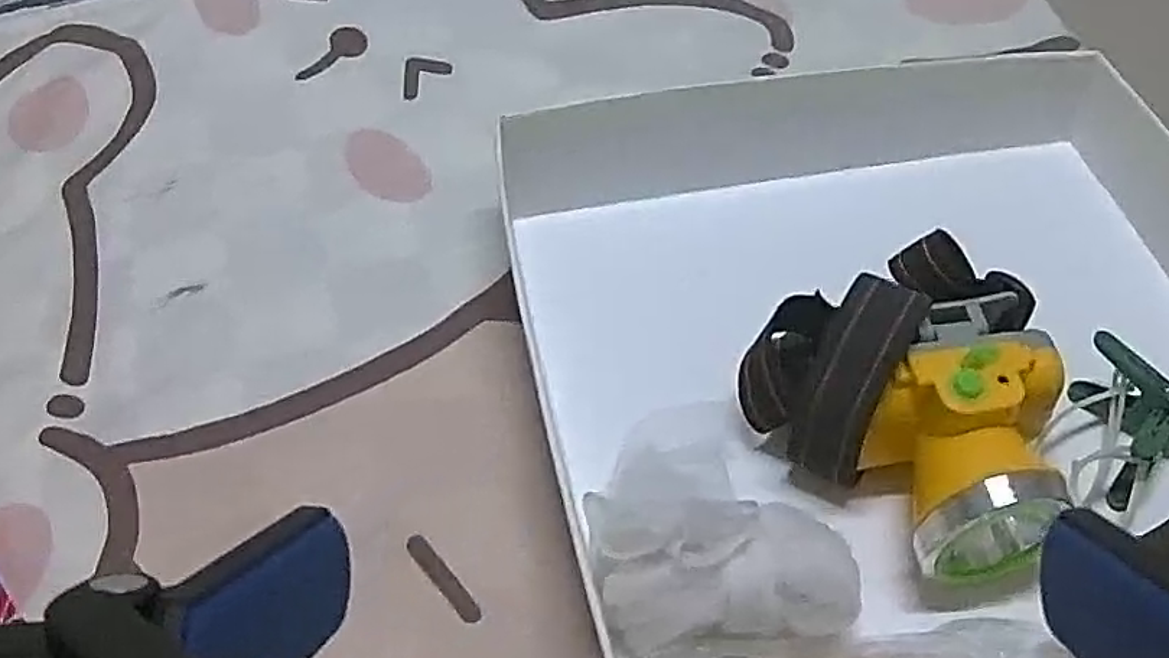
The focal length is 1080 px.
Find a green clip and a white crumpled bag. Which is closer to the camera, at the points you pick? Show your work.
Green clip: at (1137, 406), depth: about 36.5 cm
White crumpled bag: at (719, 551), depth: about 29.8 cm
Depths: 29.8 < 36.5
Closer to the camera: white crumpled bag
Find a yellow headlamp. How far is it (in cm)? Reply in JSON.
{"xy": [963, 426], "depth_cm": 31.7}
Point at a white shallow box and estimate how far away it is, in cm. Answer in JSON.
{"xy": [540, 211], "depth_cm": 43.0}
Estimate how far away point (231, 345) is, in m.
0.375
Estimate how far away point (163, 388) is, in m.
0.358
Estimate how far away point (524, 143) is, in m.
0.409
